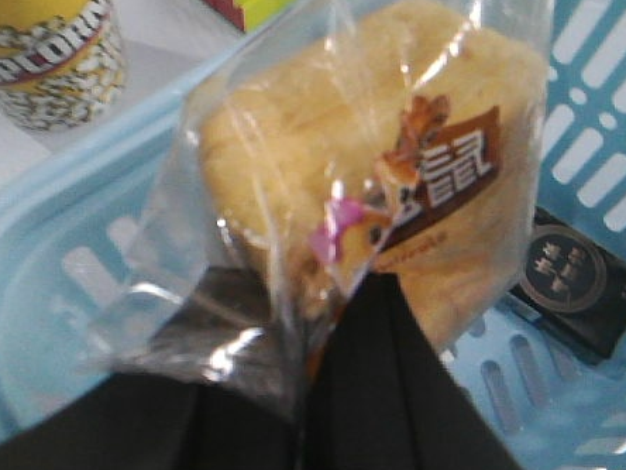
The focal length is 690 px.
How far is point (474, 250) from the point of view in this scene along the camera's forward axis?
0.145m

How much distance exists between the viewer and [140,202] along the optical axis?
0.824 feet

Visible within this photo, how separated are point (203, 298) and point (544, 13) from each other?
3.82 inches

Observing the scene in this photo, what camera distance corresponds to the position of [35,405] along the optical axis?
21.9 cm

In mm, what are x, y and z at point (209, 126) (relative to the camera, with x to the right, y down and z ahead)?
(-17, -18, 114)

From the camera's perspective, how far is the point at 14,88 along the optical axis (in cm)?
38.2

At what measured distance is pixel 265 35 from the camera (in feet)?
0.455

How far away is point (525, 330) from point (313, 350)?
30.6cm

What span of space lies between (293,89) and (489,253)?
59mm

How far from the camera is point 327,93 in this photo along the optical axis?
0.117 m

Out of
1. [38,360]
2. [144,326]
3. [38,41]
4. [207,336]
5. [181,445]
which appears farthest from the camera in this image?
[38,41]

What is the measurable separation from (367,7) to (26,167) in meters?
0.347

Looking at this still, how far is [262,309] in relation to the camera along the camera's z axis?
9.8 cm

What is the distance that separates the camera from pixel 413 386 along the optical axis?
0.087 m

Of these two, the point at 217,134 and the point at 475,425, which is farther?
the point at 217,134

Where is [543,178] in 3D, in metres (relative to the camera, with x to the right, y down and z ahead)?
(0.133, -0.033, 0.403)

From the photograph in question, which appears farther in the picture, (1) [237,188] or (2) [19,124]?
(2) [19,124]

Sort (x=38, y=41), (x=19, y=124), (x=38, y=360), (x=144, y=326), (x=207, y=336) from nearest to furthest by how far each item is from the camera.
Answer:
1. (x=207, y=336)
2. (x=144, y=326)
3. (x=38, y=360)
4. (x=38, y=41)
5. (x=19, y=124)

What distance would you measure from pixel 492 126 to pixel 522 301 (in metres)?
0.254

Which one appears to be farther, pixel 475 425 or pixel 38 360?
pixel 38 360

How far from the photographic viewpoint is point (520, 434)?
363 millimetres

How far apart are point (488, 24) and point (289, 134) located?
0.185ft

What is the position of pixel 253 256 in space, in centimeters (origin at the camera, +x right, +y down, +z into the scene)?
(-0.9, 0.3, 10.4)
